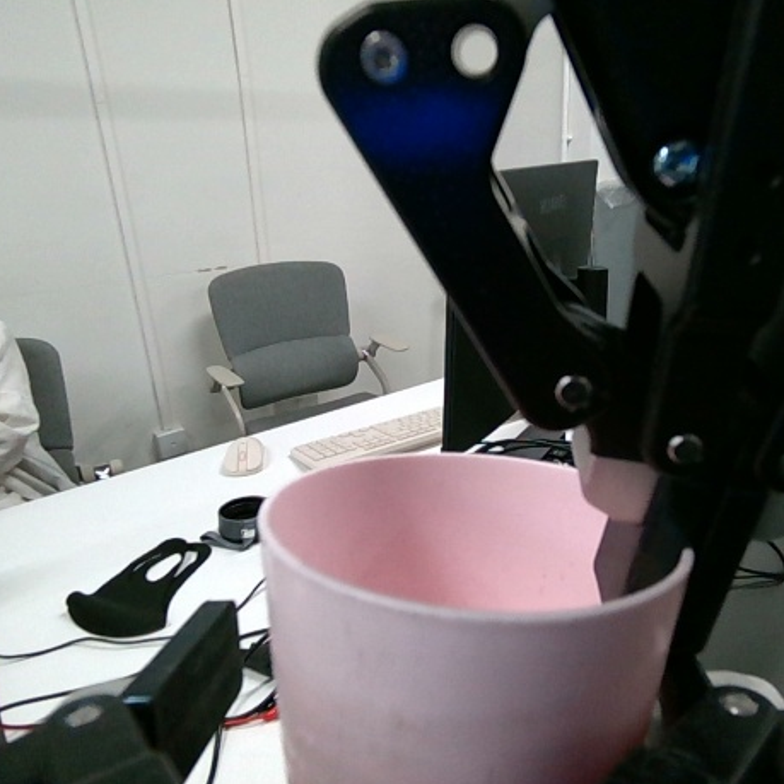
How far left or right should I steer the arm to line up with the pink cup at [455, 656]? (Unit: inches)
Right by 0.3 inches
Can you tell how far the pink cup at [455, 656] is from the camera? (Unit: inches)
3.5 inches
